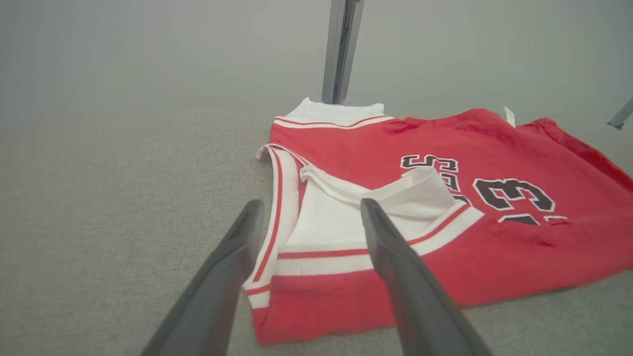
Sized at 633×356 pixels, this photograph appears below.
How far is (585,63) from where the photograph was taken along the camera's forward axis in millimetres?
652

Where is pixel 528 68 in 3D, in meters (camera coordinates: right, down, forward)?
(0.593, -0.333, 0.656)

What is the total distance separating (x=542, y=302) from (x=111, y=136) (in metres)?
0.444

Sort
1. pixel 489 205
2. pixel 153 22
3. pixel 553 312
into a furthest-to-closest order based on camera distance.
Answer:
1. pixel 153 22
2. pixel 489 205
3. pixel 553 312

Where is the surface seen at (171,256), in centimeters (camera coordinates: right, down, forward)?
(-10.2, 4.9, 16.9)

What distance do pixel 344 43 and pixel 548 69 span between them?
1.963 ft

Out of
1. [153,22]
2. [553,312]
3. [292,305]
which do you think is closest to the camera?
[292,305]

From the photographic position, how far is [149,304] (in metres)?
0.146

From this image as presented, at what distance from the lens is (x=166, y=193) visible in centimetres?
21.2

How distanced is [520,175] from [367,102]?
50.2 cm

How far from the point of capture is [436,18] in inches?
22.02

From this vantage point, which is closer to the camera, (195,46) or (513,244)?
(513,244)

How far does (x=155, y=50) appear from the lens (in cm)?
53.9

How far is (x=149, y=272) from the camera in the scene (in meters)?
0.160

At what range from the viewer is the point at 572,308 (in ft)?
0.538

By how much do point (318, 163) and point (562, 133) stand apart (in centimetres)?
35.2

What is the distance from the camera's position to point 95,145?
0.865ft

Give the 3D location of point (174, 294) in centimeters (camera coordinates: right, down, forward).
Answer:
(-9.0, 6.8, 15.1)

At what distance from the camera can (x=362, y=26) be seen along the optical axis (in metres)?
0.563

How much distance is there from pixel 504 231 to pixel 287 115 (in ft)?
0.883

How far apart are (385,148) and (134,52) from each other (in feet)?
2.028

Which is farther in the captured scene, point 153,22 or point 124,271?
point 153,22

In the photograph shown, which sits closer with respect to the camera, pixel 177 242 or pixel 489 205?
pixel 177 242
